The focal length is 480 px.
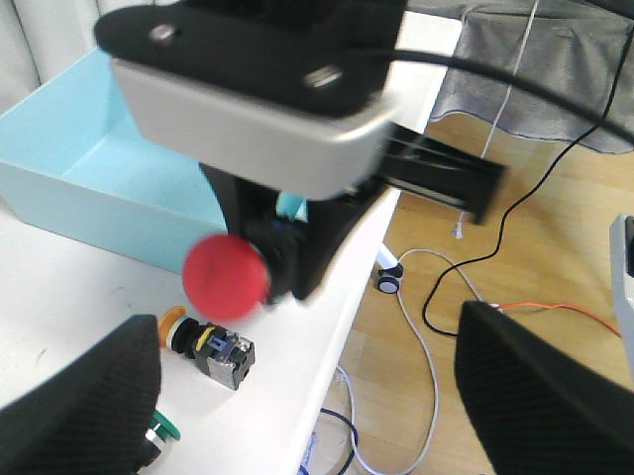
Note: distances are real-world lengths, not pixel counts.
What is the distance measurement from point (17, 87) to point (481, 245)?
1408 mm

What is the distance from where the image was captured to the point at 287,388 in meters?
0.384

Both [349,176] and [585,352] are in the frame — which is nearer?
[349,176]

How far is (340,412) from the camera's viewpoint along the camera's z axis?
3.872 feet

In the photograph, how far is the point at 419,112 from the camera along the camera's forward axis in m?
0.651

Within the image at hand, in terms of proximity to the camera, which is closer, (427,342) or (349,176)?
(349,176)

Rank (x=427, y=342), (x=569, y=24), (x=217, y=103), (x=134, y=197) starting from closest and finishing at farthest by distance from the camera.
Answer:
(x=217, y=103)
(x=134, y=197)
(x=569, y=24)
(x=427, y=342)

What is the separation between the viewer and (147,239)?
0.435 meters

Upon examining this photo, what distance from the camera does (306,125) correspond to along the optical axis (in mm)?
112

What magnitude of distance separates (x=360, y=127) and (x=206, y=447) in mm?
318

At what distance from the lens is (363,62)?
13.3cm

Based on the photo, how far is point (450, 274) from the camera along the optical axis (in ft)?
4.978

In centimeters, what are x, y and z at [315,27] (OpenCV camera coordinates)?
(-0.1, -5.2, 13.5)

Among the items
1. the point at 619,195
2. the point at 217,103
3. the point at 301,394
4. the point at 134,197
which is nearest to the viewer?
the point at 217,103

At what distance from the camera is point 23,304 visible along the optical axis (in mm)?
438

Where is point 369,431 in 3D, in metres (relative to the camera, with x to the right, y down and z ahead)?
(0.122, 0.514, 1.161)

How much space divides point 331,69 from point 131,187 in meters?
0.449

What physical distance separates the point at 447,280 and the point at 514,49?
2.526ft

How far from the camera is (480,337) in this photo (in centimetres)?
9.8

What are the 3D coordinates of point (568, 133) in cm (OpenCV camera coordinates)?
(53.3, -17.6, 104.2)

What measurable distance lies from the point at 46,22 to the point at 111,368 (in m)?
0.588

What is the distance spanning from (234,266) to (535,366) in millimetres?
126

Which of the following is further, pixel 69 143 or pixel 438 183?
pixel 69 143
